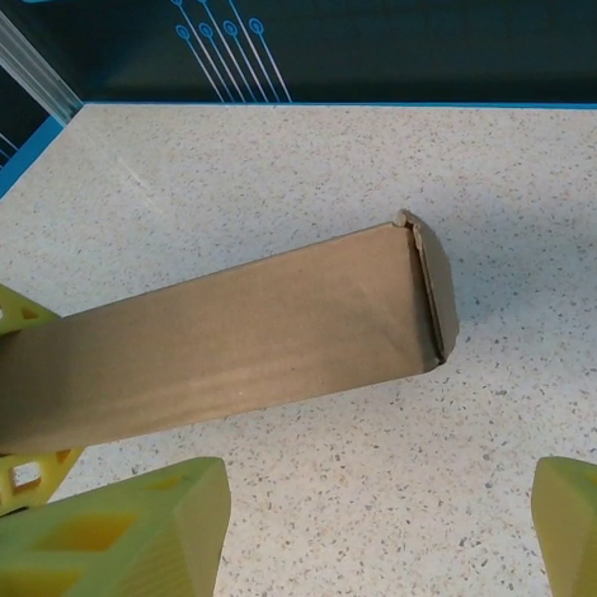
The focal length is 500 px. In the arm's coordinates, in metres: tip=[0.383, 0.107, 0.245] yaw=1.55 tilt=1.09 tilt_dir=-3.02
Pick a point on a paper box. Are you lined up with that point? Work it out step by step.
Paper box: at (245, 337)
Going straight down, the gripper lands at: (490, 586)
Offset right in the image ≈ -0.050 m
Offset up in the image ≈ 0.053 m
Image right, in the arm's axes = (cos(yaw), sin(yaw)) = (cos(1.55), sin(1.55)) = (0.021, 1.000)
Image up, in the arm's axes = (-sin(yaw), cos(yaw)) = (-1.000, 0.021)
Move = offset right × image right + offset up × image up = -0.050 × (0.021, 1.000) + 0.053 × (-1.000, 0.021) = (-0.054, -0.049) m
Target = tip + move = (0.383, 0.107) + (-0.054, -0.049) = (0.329, 0.058) m
Length of the move = √((-0.054)² + (-0.049)²) = 0.073 m
Lined up (within 0.02 m)? 0.073 ≥ 0.02, so no
